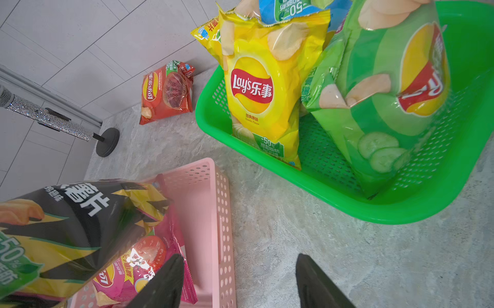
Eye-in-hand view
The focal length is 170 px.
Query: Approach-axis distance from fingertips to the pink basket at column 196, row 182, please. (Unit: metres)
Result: ~0.265 m
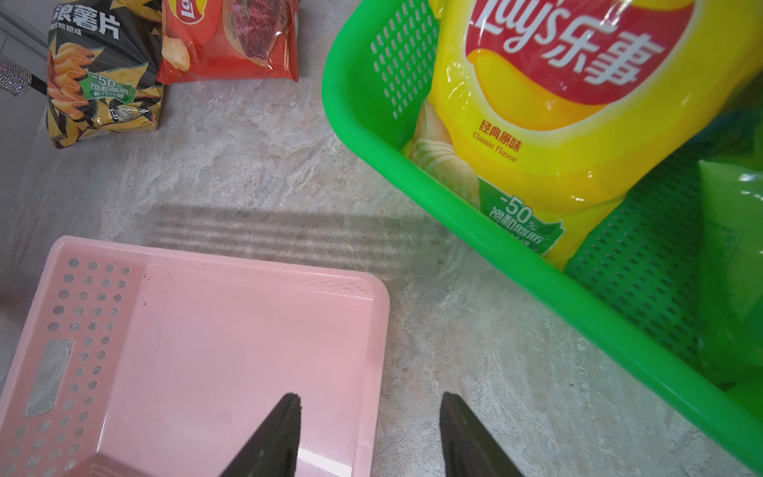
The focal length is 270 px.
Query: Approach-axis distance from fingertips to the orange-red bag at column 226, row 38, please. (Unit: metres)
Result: ~0.301 m
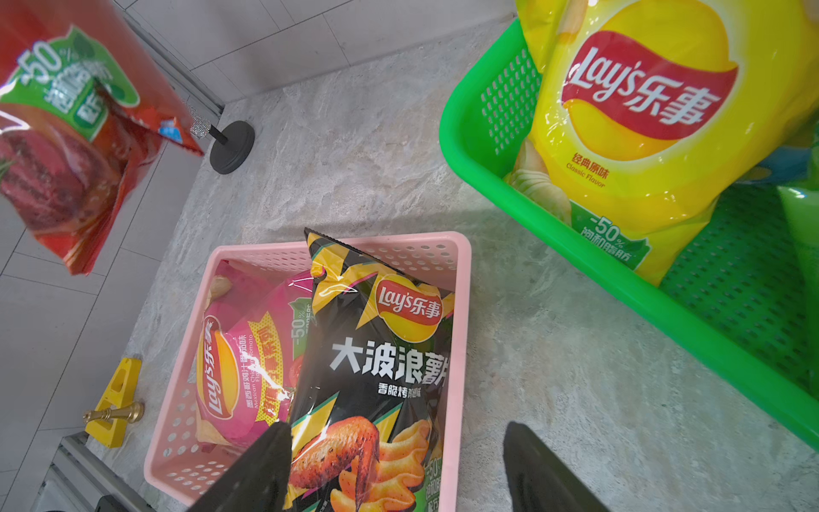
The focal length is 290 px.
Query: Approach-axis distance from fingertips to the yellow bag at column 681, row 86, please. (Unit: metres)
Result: ~0.112 m
